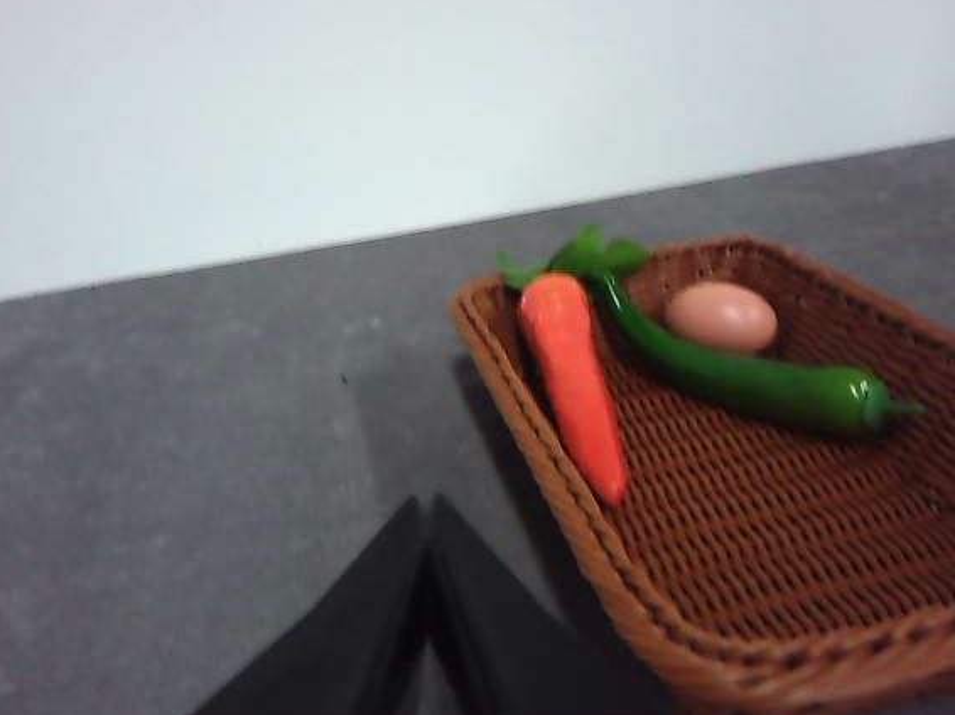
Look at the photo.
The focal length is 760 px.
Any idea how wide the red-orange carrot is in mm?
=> 29 millimeters
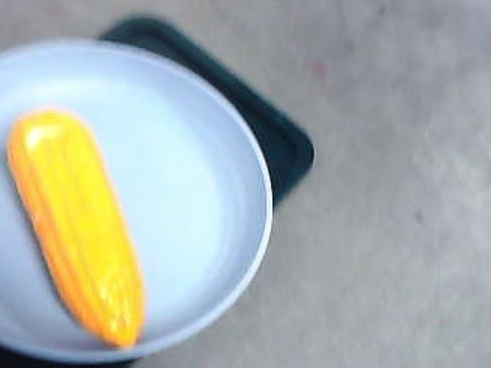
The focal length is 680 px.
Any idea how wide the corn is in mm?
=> 47 millimeters
